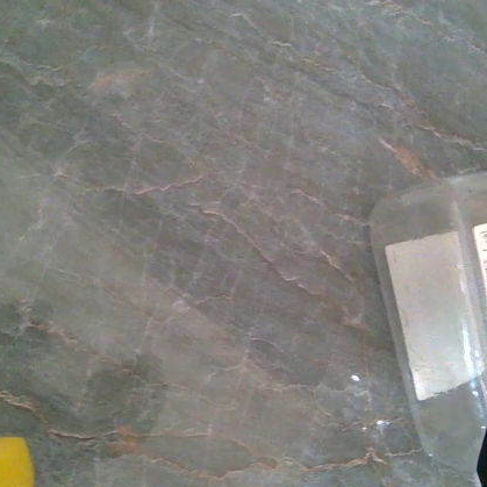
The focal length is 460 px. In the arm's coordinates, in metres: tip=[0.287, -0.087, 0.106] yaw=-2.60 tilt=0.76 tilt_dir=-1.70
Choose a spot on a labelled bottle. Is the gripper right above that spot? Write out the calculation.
Labelled bottle: pixel (477, 284)
Spot straight below the gripper: (129, 396)
Offset right in the picture: about 0.138 m
Offset up in the picture: about 0.044 m
Picture right, in the arm's axes = (cos(yaw), sin(yaw)) = (cos(-2.60), sin(-2.60)) = (-0.857, -0.516)
Picture up, in the arm's axes = (-sin(yaw), cos(yaw)) = (0.516, -0.857)
Move = offset right * picture right + offset up * picture up = 0.138 * (-0.857, -0.516) + 0.044 * (0.516, -0.857) = (-0.096, -0.109) m
Target = tip + move = (0.287, -0.087) + (-0.096, -0.109) = (0.191, -0.196) m
Distance to move = sqrt((-0.096)^2 + (-0.109)^2) = 0.145 m
Lined up (within 0.02 m)? 0.145 >= 0.02, so no
